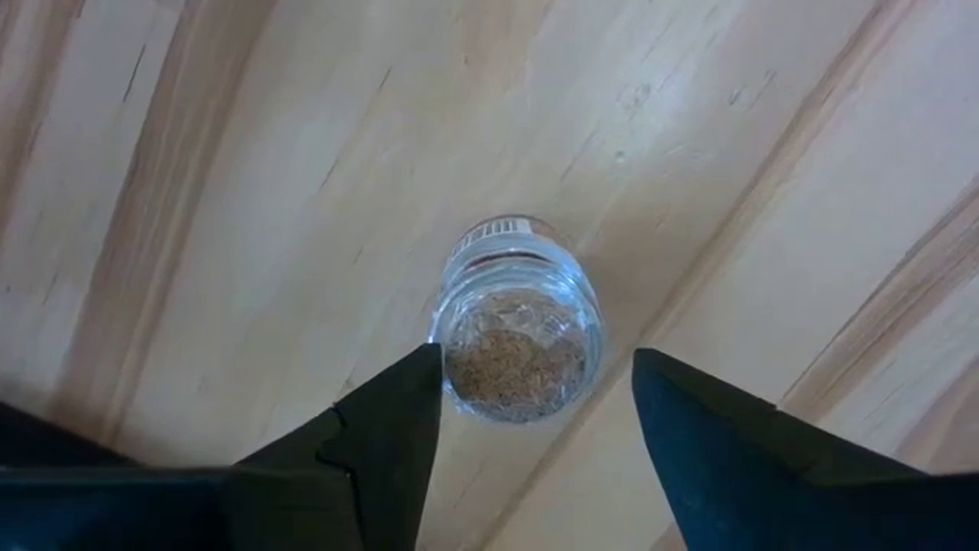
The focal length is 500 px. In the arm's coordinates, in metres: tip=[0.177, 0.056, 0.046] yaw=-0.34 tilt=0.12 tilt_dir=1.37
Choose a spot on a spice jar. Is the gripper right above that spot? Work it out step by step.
Spice jar: pixel (517, 334)
Where the gripper would land: (539, 366)
Gap right in the picture ~ -0.005 m
Gap up in the picture ~ 0.011 m
Picture right, in the arm's axes = (cos(yaw), sin(yaw)) = (cos(-0.34), sin(-0.34)) = (0.943, -0.333)
Picture up, in the arm's axes = (-sin(yaw), cos(yaw)) = (0.333, 0.943)
Move = gap right * picture right + gap up * picture up = -0.005 * (0.943, -0.333) + 0.011 * (0.333, 0.943) = (-0.001, 0.012) m
Goal = tip + move = (0.177, 0.056) + (-0.001, 0.012) = (0.176, 0.068) m
Distance to move = sqrt((-0.001)**2 + 0.012**2) = 0.012 m
Lined up (within 0.02 m)? 0.012 < 0.02, so yes
